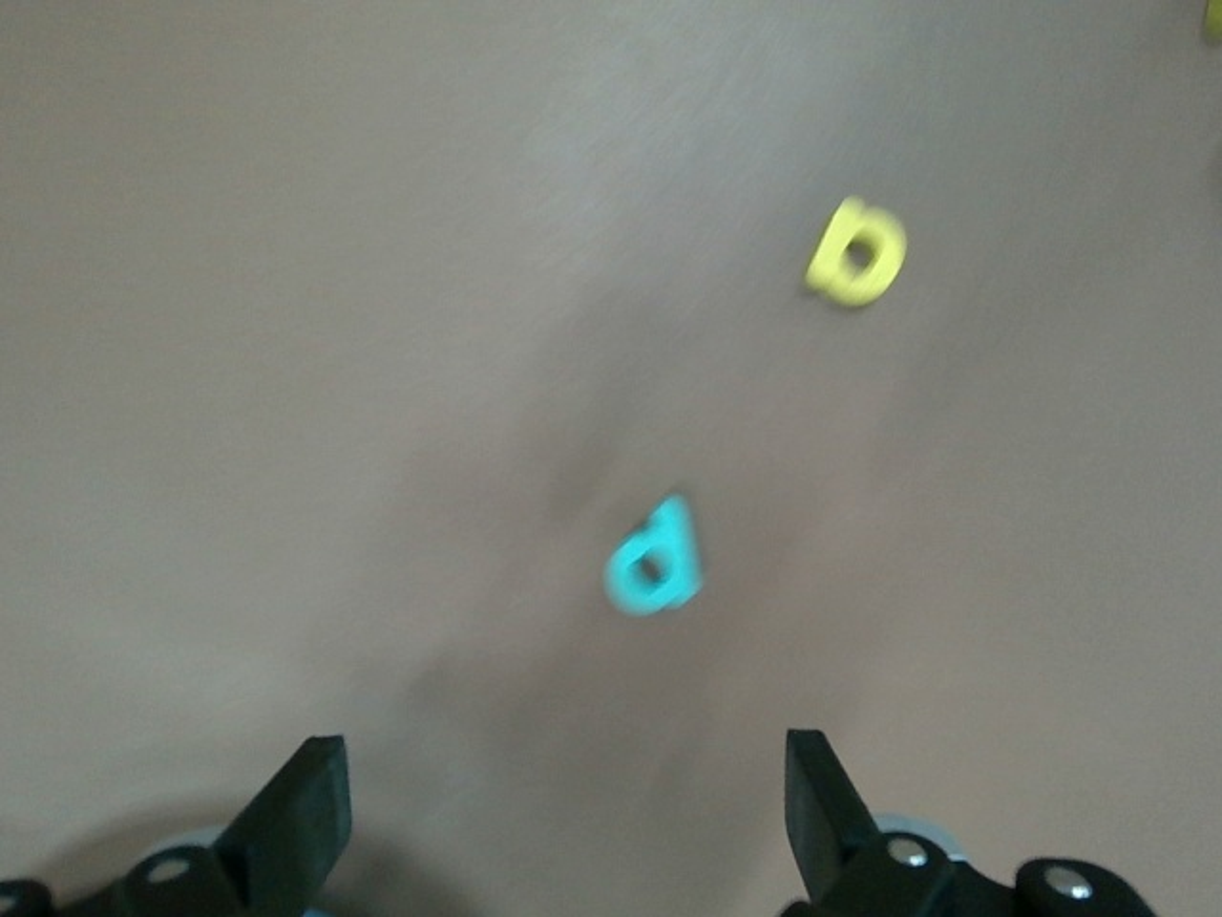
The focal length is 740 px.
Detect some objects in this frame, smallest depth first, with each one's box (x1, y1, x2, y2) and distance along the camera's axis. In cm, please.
- yellow plastic letter: [806, 197, 907, 308]; 21.7 cm
- cyan plastic letter: [603, 495, 703, 617]; 23.0 cm

